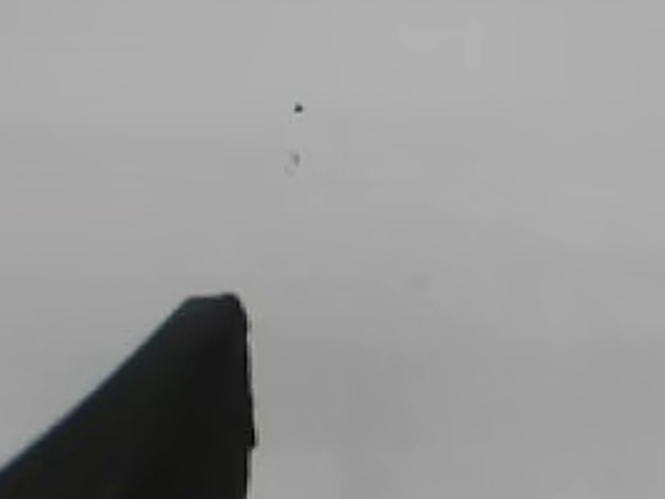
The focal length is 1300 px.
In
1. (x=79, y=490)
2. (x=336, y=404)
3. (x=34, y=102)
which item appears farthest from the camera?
(x=34, y=102)

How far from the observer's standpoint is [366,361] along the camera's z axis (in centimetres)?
37.7

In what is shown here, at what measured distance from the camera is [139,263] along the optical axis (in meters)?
0.404

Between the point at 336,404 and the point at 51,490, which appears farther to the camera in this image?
the point at 336,404

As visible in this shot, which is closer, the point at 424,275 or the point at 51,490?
the point at 51,490

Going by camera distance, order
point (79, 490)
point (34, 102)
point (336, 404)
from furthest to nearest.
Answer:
point (34, 102)
point (336, 404)
point (79, 490)

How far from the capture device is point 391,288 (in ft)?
1.270

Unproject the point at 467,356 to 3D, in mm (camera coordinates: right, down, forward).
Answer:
(38, 30, 373)

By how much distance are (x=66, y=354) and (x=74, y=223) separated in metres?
0.044

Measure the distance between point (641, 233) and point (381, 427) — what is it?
9.5cm

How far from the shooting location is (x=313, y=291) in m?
0.390

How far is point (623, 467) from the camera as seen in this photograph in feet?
1.155

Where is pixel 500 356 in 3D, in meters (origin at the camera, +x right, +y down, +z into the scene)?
(0.047, 0.030, 0.372)

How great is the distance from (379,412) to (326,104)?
0.106 meters

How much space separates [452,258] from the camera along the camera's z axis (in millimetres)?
389

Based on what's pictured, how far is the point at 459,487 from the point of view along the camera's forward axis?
35.6cm

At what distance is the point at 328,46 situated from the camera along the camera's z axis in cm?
43.2

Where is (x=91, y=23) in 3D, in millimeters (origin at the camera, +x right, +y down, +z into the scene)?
(-82, -77, 452)

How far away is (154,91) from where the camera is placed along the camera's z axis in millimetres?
434

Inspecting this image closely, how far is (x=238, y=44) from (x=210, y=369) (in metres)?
0.339

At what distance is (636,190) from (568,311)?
1.80 inches

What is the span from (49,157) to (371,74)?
10.5 centimetres

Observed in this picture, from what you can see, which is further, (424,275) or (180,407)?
(424,275)
